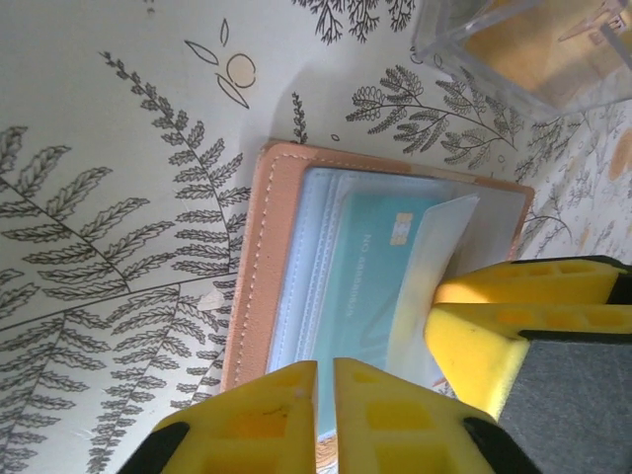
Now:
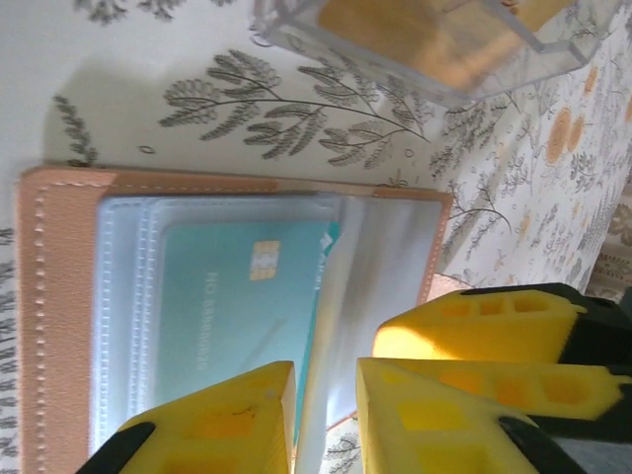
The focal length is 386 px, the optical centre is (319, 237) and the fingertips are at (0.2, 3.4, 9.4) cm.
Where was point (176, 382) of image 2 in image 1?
[331, 324]
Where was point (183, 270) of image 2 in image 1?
[350, 230]
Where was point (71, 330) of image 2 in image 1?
[272, 270]
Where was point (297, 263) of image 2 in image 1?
[420, 234]
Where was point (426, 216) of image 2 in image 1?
[512, 207]
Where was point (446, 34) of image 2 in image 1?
[555, 58]
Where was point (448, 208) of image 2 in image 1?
[527, 211]
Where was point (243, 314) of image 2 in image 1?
[380, 273]
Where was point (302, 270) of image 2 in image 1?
[423, 241]
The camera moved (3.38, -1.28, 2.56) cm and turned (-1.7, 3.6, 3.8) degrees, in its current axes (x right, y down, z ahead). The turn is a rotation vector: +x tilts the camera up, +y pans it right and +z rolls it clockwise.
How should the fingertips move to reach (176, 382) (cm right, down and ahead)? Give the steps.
Same point in image 1: (331, 324)
Lens distortion: small
Without the rotation = (331, 324) rotated by (1.7, -3.6, -3.8) degrees = (312, 312)
Shift in x = 312 − 176 = 136 px
Pixels from centre = 312 − 319 = -7 px
Depth = (focal length × move right − pixels from centre × move ahead) ÷ shift = (386 × 3.38 − (-7) × 2.56) ÷ 136 = (1304.68 − (-17.92)) ÷ 136 = 1322.6 ÷ 136 = 9.7 cm
Right of the camera = (x − centre x) × depth ÷ focal length = (176 − 319) × 9.7 ÷ 386 = -3.6 cm
Down from the camera = (y − centre y) × depth ÷ focal length = (382 − 237) × 9.7 ÷ 386 = 3.6 cm
Offset = (right, down, depth) − fingertips = (-3.6, 3.6, 9.7) − (0.2, 3.4, 9.4) = (-3.8, 0.2, 0.3) cm
Would closing now pinch that exact spot? maybe
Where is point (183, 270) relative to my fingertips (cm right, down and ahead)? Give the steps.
Same point in image 1: (350, 230)
Lens distortion: small
Without the rotation = (350, 230) rotated by (1.7, -3.6, -3.8) degrees = (325, 217)
Shift in x = 325 − 183 = 142 px
Pixels from centre = 325 − 319 = 6 px
Depth = (focal length × move right − pixels from centre × move ahead) ÷ shift = (386 × 3.38 − 6 × 2.56) ÷ 142 = (1304.68 − 15.36) ÷ 142 = 1289.32 ÷ 142 = 9.1 cm
Right of the camera = (x − centre x) × depth ÷ focal length = (183 − 319) × 9.1 ÷ 386 = -3.2 cm
Down from the camera = (y − centre y) × depth ÷ focal length = (270 − 237) × 9.1 ÷ 386 = 0.8 cm
Offset = (right, down, depth) − fingertips = (-3.2, 0.8, 9.1) − (0.2, 3.4, 9.4) = (-3.4, -2.6, -0.3) cm
Would closing now pinch that exact spot? no
